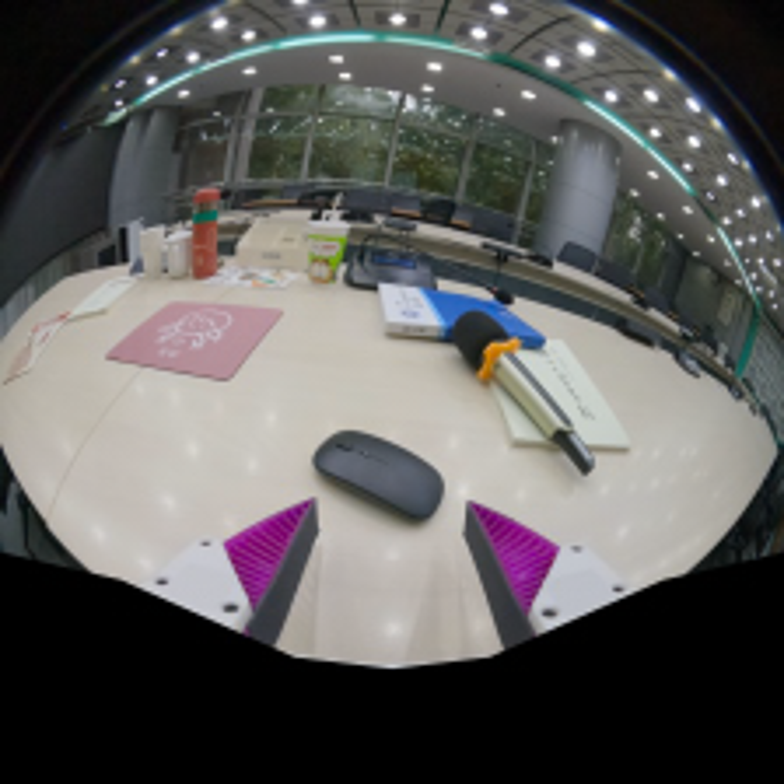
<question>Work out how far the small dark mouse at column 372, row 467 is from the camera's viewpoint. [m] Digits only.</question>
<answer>0.237</answer>
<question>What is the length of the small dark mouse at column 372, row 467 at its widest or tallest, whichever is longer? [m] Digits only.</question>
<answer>0.104</answer>
